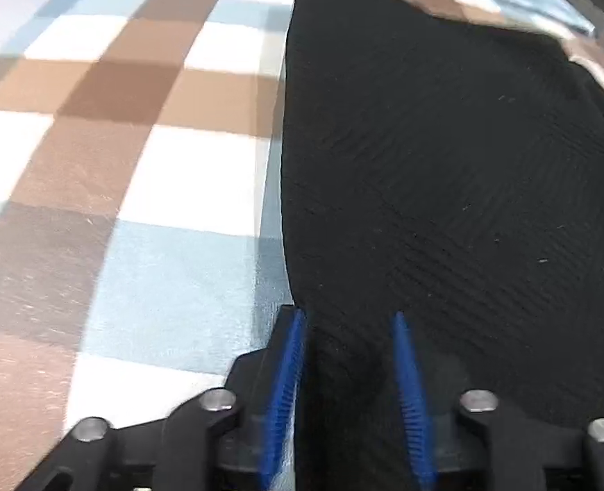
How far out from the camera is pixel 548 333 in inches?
6.31

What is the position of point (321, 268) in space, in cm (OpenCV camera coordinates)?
(0.8, 0.9, 17.2)

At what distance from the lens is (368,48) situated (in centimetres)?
27.4

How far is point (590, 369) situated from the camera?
0.15 metres

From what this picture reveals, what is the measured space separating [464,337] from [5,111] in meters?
0.28

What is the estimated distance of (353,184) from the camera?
0.20 meters

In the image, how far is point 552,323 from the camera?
16.3cm

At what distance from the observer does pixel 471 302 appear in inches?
6.59

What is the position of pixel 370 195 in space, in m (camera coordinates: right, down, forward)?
(0.032, -0.023, 0.199)

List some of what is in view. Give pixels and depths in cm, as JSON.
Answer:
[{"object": "black knit garment", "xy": [464, 188], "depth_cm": 20.6}]

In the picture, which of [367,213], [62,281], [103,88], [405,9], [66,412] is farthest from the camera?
[405,9]

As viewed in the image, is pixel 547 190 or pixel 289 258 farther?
pixel 547 190

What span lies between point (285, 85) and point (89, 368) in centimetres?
18.9

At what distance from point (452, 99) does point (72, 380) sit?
0.25 meters

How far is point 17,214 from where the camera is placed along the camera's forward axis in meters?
0.17

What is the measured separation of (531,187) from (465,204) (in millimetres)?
48

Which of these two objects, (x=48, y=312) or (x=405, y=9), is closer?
(x=48, y=312)

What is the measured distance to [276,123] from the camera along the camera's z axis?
0.24m
